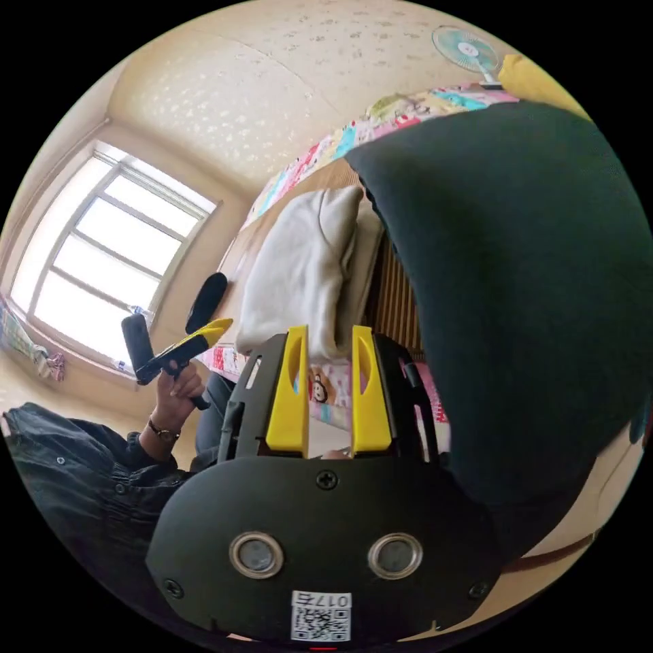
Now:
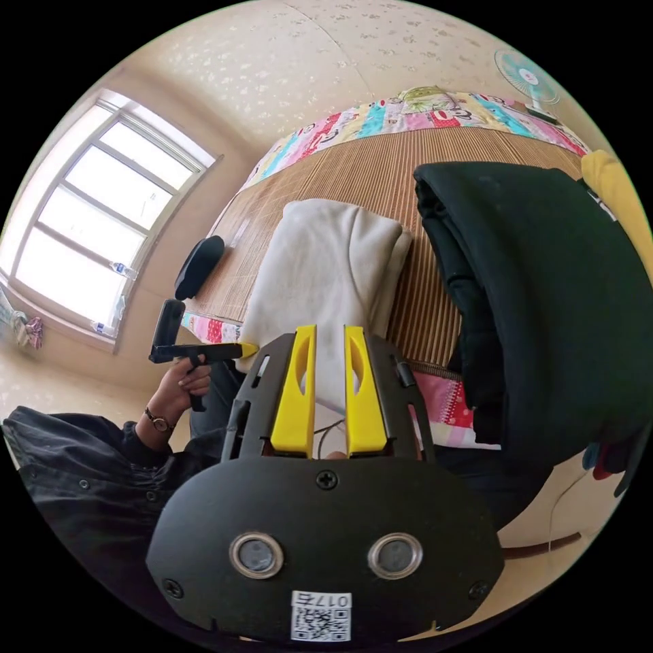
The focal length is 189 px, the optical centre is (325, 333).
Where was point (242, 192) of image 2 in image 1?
[242, 232]
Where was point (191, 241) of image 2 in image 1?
[200, 282]
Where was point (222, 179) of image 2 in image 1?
[224, 224]
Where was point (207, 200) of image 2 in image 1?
[213, 244]
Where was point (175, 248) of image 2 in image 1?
[188, 290]
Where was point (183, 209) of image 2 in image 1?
[191, 254]
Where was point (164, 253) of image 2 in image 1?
[178, 295]
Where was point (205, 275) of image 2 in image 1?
[212, 309]
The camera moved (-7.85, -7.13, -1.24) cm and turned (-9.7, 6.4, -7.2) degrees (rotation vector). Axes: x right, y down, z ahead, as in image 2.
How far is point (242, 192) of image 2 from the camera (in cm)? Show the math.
Same point in image 1: (242, 232)
Lens distortion: too large to triangulate
Depth by eye ≈ 115.0 cm
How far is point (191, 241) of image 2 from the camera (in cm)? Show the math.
Same point in image 1: (200, 282)
Lens distortion: too large to triangulate
Depth by eye ≈ 147.5 cm
